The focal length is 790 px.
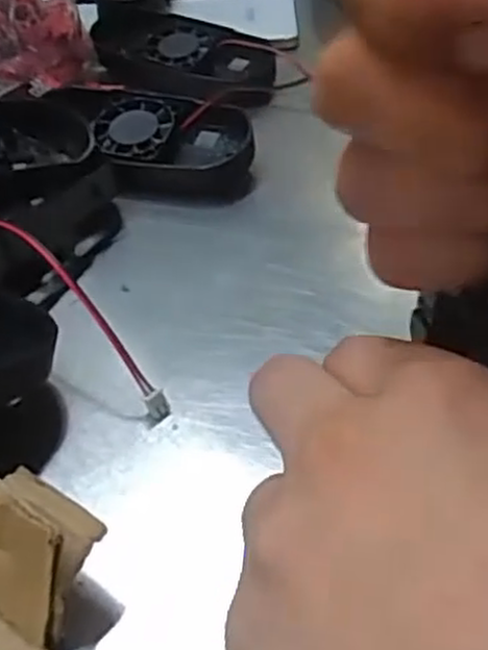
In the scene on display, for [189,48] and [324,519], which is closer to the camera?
[324,519]

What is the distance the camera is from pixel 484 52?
129mm

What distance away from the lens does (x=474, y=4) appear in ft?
0.410

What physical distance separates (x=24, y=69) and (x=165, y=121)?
8.1 cm

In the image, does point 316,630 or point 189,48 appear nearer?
point 316,630

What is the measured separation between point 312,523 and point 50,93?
310 millimetres

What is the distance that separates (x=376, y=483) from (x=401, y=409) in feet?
0.059

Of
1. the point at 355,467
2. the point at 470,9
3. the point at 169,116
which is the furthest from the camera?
the point at 169,116

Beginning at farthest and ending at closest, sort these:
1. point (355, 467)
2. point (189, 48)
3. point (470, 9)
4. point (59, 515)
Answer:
point (189, 48)
point (59, 515)
point (355, 467)
point (470, 9)

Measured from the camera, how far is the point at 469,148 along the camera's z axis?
143mm

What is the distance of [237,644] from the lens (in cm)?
15.6

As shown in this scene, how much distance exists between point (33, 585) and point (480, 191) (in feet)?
0.468

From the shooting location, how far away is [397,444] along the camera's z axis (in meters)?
0.150

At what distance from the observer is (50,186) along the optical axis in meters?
0.316

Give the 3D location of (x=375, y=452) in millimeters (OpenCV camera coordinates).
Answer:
(24, 23, 150)

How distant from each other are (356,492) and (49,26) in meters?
0.332

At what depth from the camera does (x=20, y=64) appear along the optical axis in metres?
0.381

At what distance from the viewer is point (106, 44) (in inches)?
17.31

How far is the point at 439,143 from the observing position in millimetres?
143

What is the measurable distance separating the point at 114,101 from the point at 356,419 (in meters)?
0.269

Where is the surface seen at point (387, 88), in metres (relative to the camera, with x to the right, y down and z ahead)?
(0.026, -0.043, 0.141)

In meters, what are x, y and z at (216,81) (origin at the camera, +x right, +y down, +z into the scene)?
(-0.015, -0.133, 0.417)

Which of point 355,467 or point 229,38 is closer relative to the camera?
point 355,467
